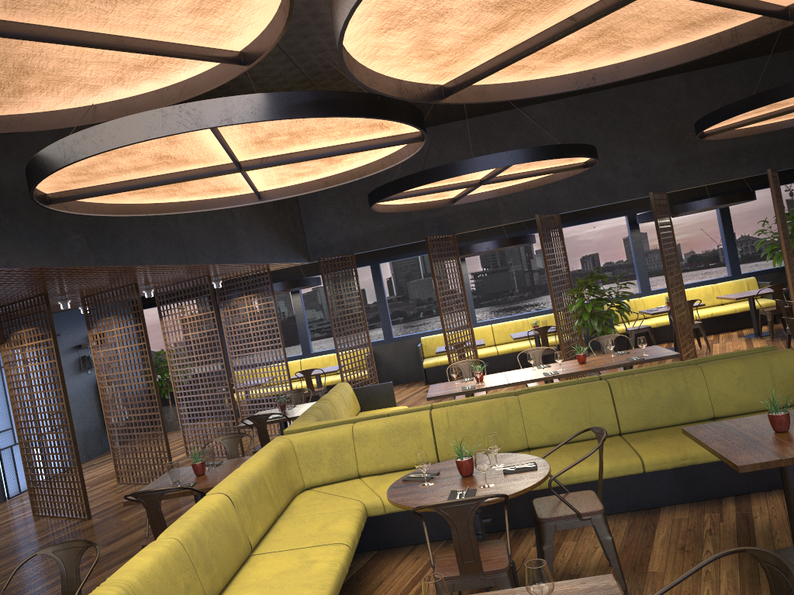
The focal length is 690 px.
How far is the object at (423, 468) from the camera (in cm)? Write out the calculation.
Opposite edges: (422, 450), (426, 486)
True size ≈ 22.3 cm
Apparent size = √((426 − 422)² + (486 − 450)²) = 36 px
Depth = focal length × true size ÷ apparent size = 690 × 22.3 ÷ 36 = 427.4 cm
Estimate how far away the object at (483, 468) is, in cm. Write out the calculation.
Opposite edges: (481, 451), (486, 487)
True size ≈ 20.9 cm
Apparent size = √((486 − 481)² + (487 − 451)²) = 36 px
Depth = focal length × true size ÷ apparent size = 690 × 20.9 ÷ 36 = 400.6 cm
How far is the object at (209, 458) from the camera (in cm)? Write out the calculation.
Opposite edges: (208, 444), (211, 469)
True size ≈ 21.7 cm
Apparent size = √((211 − 208)² + (469 − 444)²) = 25 px
Depth = focal length × true size ÷ apparent size = 690 × 21.7 ÷ 25 = 598.9 cm
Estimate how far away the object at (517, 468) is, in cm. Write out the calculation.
Opposite edges: (502, 470), (537, 465)
True size ≈ 21.4 cm
Apparent size = √((537 − 502)² + (470 − 465)²) = 35 px
Depth = focal length × true size ÷ apparent size = 690 × 21.4 ÷ 35 = 421.9 cm
